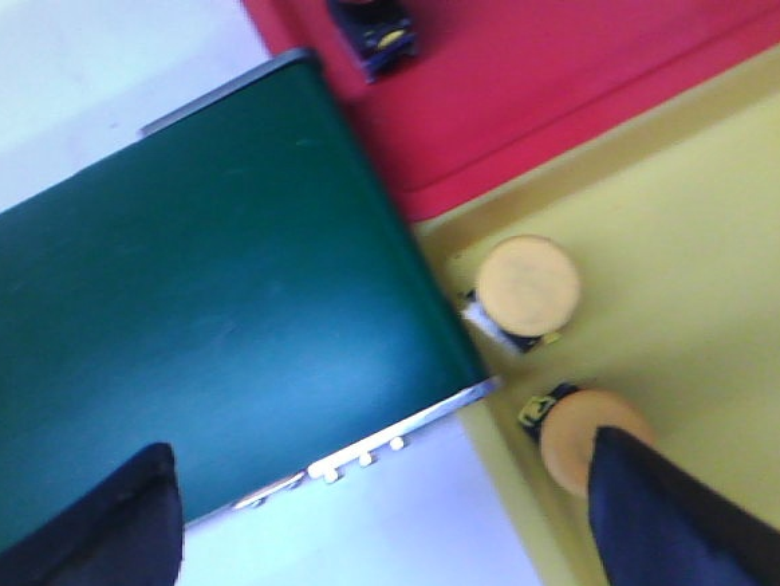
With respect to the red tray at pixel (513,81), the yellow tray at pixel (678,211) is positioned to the right in the frame.
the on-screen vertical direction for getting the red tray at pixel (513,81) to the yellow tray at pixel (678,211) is down
